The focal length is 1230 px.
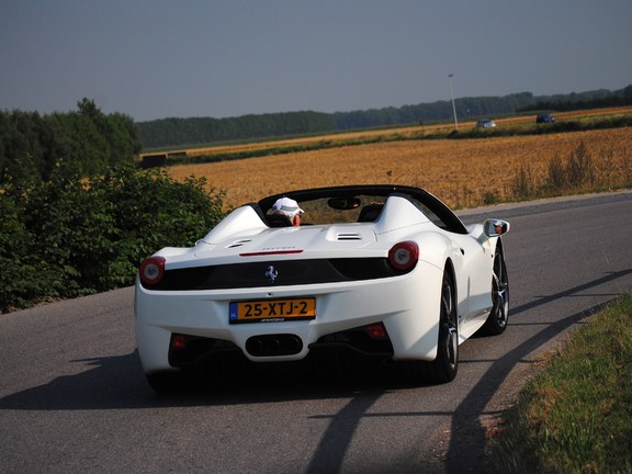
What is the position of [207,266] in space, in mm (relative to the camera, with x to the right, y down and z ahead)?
(-645, 174, 7363)

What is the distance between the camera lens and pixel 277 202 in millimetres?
9015

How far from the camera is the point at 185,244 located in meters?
18.5

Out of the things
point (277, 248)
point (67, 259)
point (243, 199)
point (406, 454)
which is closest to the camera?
point (406, 454)

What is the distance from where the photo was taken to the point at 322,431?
6445mm

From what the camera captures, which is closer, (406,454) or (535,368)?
(406,454)

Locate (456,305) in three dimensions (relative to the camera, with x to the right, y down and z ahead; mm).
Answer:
(922, 448, 8063)

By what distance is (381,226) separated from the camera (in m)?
7.96

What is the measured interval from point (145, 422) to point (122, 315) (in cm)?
586

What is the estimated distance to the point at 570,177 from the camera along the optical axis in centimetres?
3369

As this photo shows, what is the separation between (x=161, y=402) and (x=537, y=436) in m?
3.03

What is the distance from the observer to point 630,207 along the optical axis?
24256 mm

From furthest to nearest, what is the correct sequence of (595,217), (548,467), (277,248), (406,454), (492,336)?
(595,217) → (492,336) → (277,248) → (406,454) → (548,467)

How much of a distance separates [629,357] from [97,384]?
365cm

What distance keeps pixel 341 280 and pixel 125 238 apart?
1065 centimetres

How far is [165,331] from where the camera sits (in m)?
7.39

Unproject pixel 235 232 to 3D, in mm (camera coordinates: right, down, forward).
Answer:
(-549, -34, 8398)

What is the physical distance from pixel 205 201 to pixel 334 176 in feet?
183

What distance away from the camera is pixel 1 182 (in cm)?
1667

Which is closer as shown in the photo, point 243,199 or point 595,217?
point 595,217

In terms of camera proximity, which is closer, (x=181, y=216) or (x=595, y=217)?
(x=181, y=216)

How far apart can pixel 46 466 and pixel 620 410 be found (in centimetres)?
276

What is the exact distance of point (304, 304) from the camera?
7.14m
